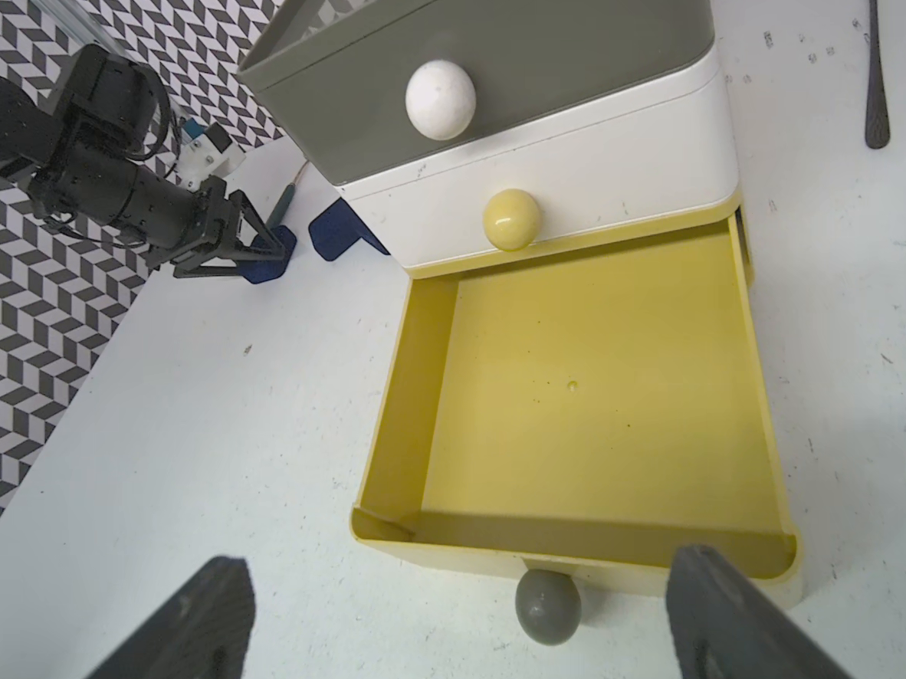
Can you confirm whether the yellow knob @ column 513, row 214 is narrower than 2 inches?
Yes.
As seen in the frame, should the yellow knob @ column 513, row 214 be carried up or down to reach the small grey ball knob @ column 549, row 604?
Down.
From what you can see on screen, is the white knob @ column 442, row 90 up or down from the small grey ball knob @ column 549, row 604?
Up.
Suppose the fingers open to 3 inches. Is the white knob @ column 442, row 90 too wide to slip between them?
No.
